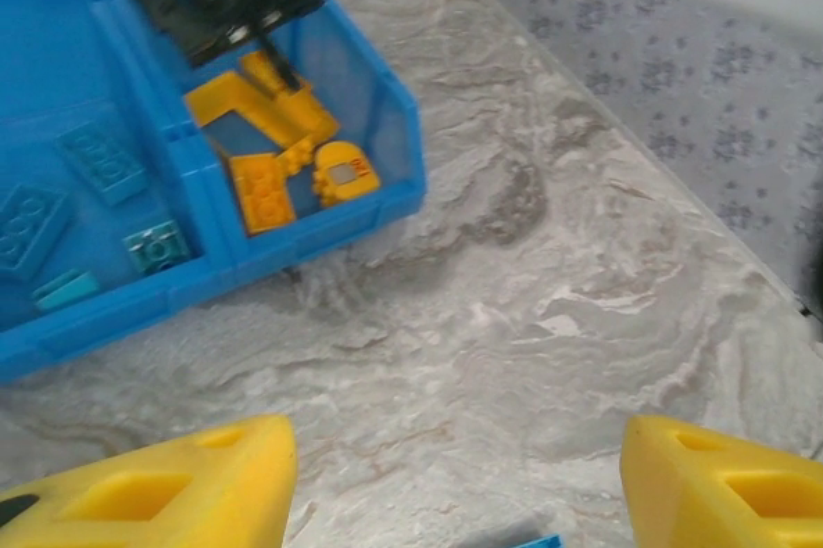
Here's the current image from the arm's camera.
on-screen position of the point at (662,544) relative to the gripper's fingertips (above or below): below
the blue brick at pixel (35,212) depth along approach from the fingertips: 263 millimeters
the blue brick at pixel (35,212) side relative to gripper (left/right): left
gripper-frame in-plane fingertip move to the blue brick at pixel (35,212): left by 284 millimeters, down by 68 millimeters
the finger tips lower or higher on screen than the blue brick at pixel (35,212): lower
